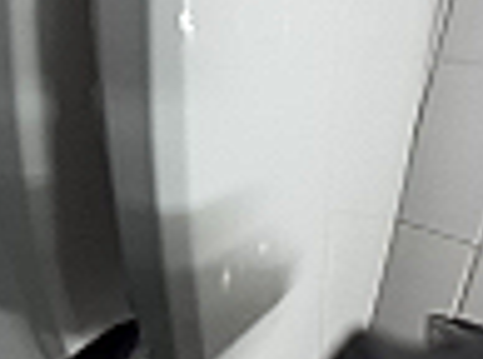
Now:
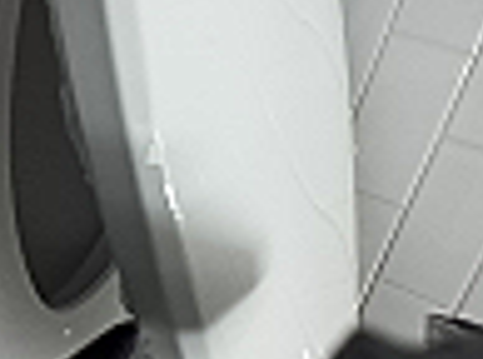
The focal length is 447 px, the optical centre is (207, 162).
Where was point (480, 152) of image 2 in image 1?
out of view
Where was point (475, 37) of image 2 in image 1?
out of view
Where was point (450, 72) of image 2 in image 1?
out of view
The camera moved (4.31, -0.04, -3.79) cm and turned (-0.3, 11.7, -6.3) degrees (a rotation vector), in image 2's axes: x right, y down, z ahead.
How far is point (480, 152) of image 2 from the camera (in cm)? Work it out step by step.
Same point in image 1: out of view, so can't triangulate
Depth ≈ 47.5 cm
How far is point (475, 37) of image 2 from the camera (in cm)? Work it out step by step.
Same point in image 1: out of view, so can't triangulate
Depth ≈ 45.5 cm
